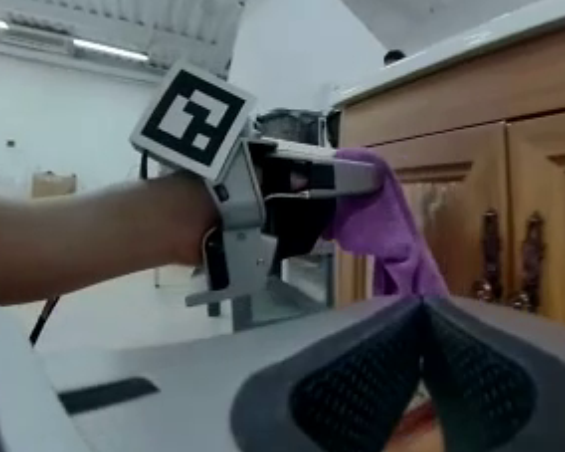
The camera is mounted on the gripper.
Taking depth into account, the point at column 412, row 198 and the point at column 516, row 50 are 19.7 centimetres apart.
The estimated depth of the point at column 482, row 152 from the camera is 22.2 centimetres.
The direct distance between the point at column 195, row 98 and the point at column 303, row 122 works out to 240.5 centimetres.
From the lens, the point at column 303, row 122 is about 246.9 centimetres away.
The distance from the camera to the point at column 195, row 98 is 19.9 centimetres.
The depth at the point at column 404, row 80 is 30.8 centimetres.
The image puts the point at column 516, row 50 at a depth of 17.3 centimetres.
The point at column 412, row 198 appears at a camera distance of 32.1 centimetres.
